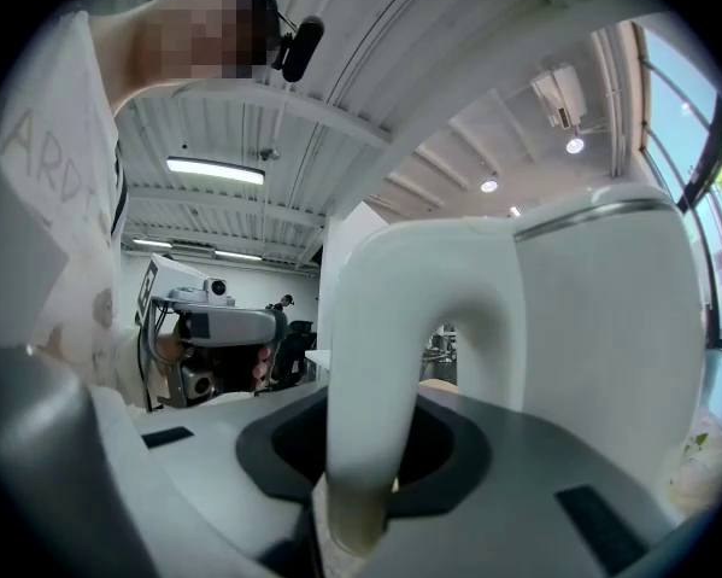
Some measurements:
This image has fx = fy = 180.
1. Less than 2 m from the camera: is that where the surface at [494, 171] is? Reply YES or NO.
NO
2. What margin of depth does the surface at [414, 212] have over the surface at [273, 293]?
approx. 2.34 m
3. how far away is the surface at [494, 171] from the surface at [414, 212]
approx. 3.51 m
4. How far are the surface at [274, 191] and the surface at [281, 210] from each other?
approx. 0.40 m
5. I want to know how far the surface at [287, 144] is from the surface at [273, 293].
approx. 4.08 m
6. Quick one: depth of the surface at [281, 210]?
approx. 2.73 m
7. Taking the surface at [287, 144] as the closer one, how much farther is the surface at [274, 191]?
approx. 0.77 m
